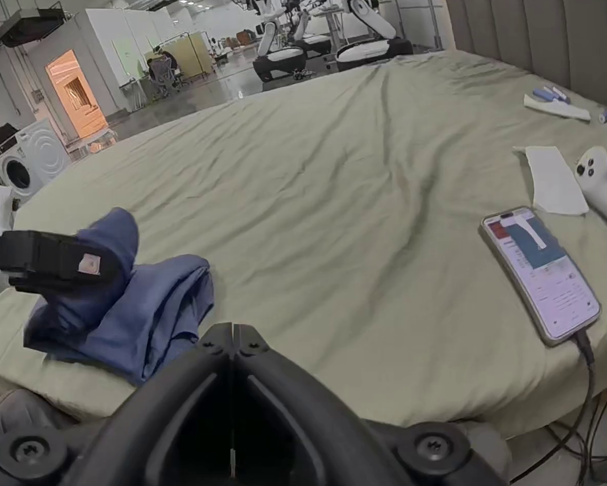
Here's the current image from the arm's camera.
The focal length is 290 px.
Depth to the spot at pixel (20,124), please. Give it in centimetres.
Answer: 469.4 centimetres
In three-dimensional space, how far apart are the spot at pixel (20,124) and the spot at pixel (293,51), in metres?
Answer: 7.419 metres
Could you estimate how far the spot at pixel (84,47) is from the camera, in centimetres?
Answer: 466.8 centimetres
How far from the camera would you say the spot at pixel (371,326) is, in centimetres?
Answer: 23.9 centimetres
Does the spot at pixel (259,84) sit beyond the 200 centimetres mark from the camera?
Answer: yes
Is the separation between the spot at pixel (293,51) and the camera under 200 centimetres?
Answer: no
